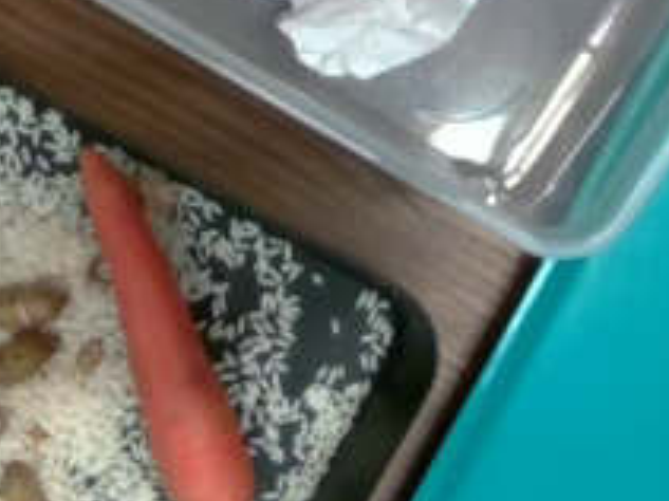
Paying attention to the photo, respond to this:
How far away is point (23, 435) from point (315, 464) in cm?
10.0

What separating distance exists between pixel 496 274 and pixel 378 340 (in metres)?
0.047

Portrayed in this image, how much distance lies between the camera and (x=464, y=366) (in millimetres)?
368

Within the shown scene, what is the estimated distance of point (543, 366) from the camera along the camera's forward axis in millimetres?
366

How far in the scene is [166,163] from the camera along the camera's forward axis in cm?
35.2

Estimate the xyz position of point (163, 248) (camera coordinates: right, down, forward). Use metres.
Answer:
(-0.058, -0.001, 0.355)

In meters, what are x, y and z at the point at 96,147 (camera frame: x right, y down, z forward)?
(-0.080, -0.035, 0.348)

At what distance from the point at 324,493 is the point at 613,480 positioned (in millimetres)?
102

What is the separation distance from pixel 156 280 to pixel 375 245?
77 millimetres

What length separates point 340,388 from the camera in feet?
1.198

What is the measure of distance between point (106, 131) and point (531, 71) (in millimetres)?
147

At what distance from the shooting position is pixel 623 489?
37.3 cm

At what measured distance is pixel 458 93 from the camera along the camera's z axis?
350 mm

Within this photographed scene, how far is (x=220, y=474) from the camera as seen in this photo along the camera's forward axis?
0.340m

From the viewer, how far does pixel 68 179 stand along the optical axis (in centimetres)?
35.1

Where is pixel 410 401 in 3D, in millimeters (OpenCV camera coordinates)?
(27, 51, 365)

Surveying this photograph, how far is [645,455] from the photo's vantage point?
37.2cm
